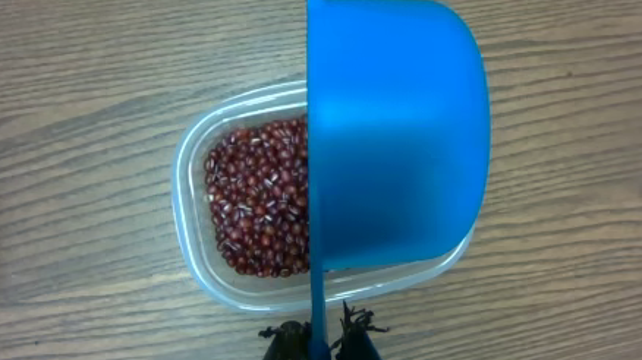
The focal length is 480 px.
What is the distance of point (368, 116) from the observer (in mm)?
112

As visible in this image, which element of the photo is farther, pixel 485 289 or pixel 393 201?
pixel 485 289

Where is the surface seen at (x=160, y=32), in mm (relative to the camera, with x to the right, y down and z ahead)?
(-107, -98, 319)

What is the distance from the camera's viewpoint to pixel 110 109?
316mm

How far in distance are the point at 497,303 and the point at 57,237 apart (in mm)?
301

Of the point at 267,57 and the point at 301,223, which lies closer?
the point at 301,223

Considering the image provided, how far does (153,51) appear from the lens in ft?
1.045

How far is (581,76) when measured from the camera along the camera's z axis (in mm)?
340

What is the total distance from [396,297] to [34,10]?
12.13 inches

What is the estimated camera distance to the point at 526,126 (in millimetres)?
337

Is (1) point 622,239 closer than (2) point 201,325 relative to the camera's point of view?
No

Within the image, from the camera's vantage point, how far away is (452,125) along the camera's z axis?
0.116m

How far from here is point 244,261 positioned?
0.905 ft

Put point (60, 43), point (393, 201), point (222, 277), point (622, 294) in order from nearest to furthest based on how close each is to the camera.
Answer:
point (393, 201), point (222, 277), point (60, 43), point (622, 294)

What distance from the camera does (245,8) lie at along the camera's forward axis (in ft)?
1.060

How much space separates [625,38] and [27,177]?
1.413 ft

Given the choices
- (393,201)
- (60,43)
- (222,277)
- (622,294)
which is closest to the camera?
(393,201)

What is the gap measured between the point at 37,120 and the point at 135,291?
12.9 cm

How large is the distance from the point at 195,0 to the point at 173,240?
0.162 metres

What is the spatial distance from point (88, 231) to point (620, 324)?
0.379m

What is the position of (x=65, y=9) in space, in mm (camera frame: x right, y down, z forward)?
(-168, -112, 315)

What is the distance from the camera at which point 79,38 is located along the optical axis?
315mm

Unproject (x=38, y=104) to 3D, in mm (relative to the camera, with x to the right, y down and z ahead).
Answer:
(-183, -49, 313)
